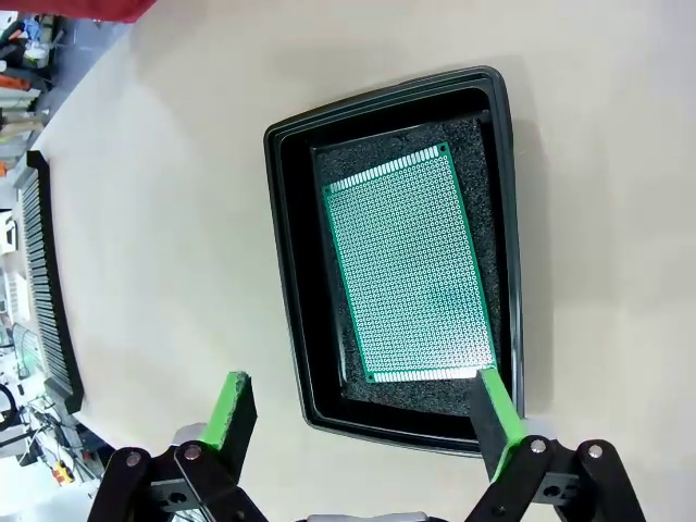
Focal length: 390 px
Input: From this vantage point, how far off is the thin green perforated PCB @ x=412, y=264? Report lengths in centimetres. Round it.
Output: It's roughly 21 centimetres from the lens.
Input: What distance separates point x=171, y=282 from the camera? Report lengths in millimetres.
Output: Point x=171, y=282 sits about 348 millimetres away.
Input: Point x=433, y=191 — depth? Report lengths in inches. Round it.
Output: Close to 8 inches.
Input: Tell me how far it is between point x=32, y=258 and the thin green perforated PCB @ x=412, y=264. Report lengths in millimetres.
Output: My estimate is 787 millimetres.
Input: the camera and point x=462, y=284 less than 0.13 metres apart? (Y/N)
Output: N
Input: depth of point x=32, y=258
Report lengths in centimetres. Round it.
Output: Estimated at 61 centimetres.
